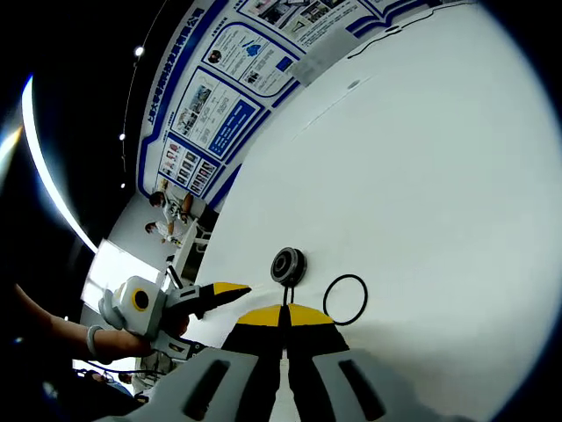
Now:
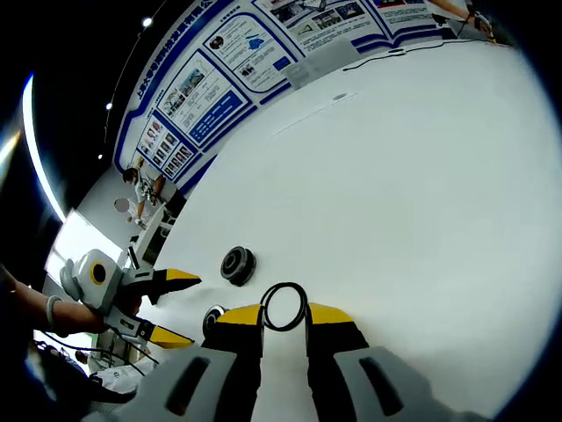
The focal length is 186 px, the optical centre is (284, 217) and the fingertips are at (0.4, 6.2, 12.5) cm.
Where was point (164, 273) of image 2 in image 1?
[211, 288]
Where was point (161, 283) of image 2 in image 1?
[208, 299]
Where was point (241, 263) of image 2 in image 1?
[292, 264]
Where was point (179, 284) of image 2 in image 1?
[228, 296]
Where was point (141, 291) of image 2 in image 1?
[188, 310]
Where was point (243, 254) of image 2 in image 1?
[293, 254]
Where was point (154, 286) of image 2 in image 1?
[202, 302]
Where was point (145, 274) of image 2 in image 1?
[190, 292]
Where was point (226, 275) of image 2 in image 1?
[278, 278]
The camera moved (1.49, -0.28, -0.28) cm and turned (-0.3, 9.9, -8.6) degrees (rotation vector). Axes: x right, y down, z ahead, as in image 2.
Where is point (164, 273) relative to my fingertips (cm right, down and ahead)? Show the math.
In image 1: (211, 288)
Lens distortion: too large to triangulate
Estimated depth ≈ 20.2 cm
Right of the camera ≈ -15.9 cm
Down from the camera ≈ 7.5 cm
From the fingertips = (right, down, depth) - fingertips = (-15.9, 7.5, 20.2) - (0.4, 6.2, 12.5) = (-16.3, 1.3, 7.7) cm
Would the fingertips close on that exact spot? no
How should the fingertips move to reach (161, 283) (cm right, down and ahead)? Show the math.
In image 1: (208, 299)
Lens distortion: too large to triangulate
Estimated depth ≈ 19.5 cm
Right of the camera ≈ -16.3 cm
Down from the camera ≈ 8.7 cm
From the fingertips = (right, down, depth) - fingertips = (-16.3, 8.7, 19.5) - (0.4, 6.2, 12.5) = (-16.7, 2.5, 7.0) cm
Would the fingertips close on that exact spot? no
